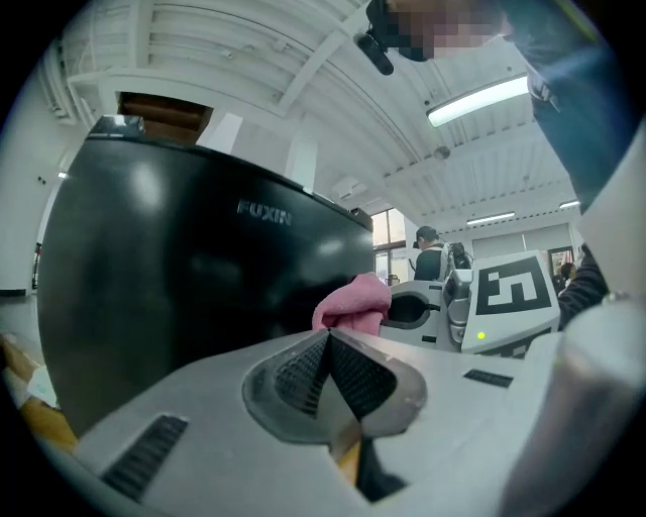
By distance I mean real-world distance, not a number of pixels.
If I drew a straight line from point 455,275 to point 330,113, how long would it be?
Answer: Straight line: 2056 mm.
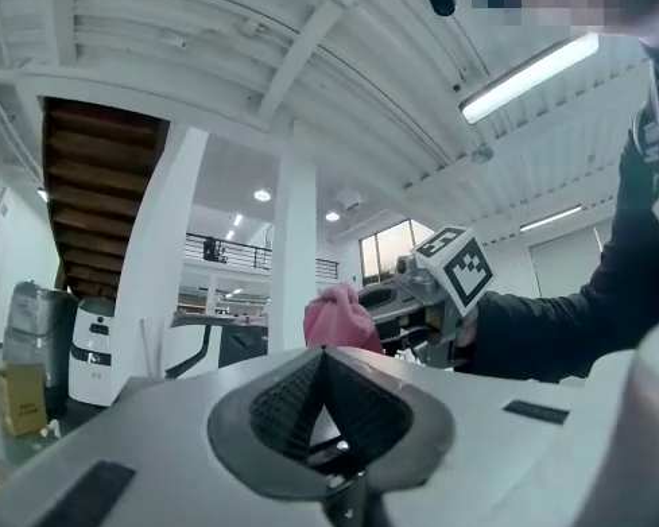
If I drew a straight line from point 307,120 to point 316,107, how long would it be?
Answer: Straight line: 152 mm.
